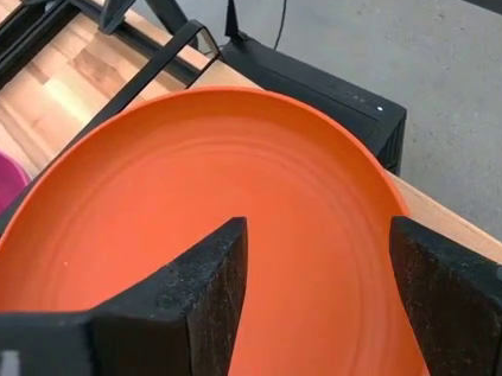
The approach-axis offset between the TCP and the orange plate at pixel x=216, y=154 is 9.7 centimetres.
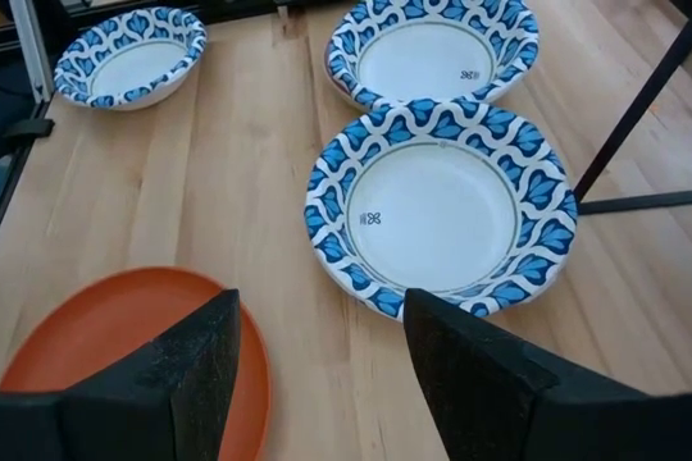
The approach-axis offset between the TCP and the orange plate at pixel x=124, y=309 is 18.8 centimetres.
